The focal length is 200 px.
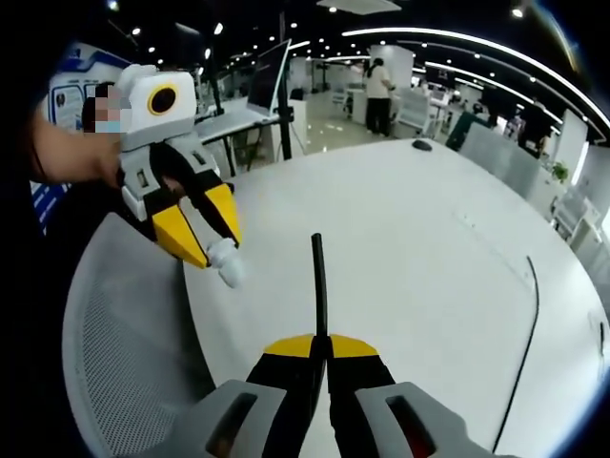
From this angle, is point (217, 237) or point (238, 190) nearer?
point (217, 237)

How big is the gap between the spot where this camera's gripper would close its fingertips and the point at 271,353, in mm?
55

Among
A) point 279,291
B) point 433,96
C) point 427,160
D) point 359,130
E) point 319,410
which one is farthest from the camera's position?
point 359,130

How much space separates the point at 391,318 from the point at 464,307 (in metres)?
0.140

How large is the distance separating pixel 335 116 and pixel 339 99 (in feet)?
1.460

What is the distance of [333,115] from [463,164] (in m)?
4.191

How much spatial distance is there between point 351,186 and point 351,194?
0.037m

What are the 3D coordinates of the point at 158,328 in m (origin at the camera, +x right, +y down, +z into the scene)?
(-0.230, 0.136, 0.211)

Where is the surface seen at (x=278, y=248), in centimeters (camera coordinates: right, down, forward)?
(-6.1, 1.9, 34.6)

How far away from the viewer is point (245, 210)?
423 mm

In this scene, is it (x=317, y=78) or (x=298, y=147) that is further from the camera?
(x=317, y=78)

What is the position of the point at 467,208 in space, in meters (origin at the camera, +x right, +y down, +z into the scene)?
(0.429, -0.081, 0.442)

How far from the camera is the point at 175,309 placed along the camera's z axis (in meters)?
0.261

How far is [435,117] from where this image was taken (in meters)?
2.422

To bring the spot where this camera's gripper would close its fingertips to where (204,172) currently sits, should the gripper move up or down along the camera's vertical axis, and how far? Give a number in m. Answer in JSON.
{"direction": "up", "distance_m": 0.115}

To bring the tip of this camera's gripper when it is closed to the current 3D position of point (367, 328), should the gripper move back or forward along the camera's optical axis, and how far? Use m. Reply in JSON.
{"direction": "forward", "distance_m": 0.119}

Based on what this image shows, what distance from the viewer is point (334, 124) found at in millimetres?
3635

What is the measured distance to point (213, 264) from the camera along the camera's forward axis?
0.381 ft

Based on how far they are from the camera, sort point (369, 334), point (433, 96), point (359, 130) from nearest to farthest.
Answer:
point (369, 334), point (433, 96), point (359, 130)

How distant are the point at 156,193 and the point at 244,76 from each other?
5430 millimetres

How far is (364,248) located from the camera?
1.132ft

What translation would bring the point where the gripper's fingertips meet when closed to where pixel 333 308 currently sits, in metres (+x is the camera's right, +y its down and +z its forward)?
(0.023, 0.037, 0.142)

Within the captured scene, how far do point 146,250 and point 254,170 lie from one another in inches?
15.22

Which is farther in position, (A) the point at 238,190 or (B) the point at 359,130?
(B) the point at 359,130

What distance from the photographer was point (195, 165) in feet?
0.465

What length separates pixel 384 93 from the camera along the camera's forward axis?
8.303 feet

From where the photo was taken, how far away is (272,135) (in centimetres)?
180.9
